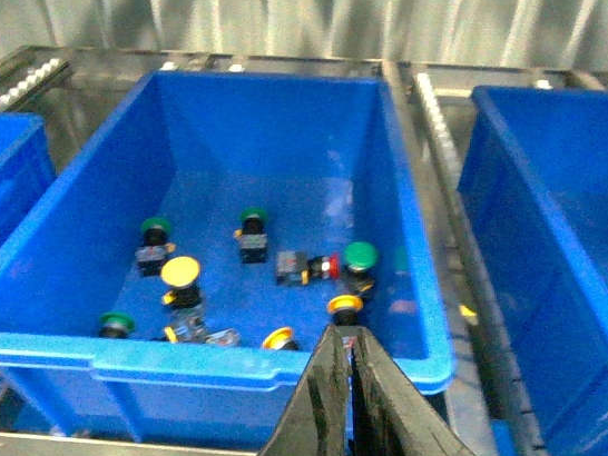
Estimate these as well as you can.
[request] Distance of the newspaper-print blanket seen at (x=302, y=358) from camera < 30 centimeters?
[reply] no newspaper-print blanket in this image
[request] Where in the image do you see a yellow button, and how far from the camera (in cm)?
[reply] (x=179, y=271), 51.4 centimeters
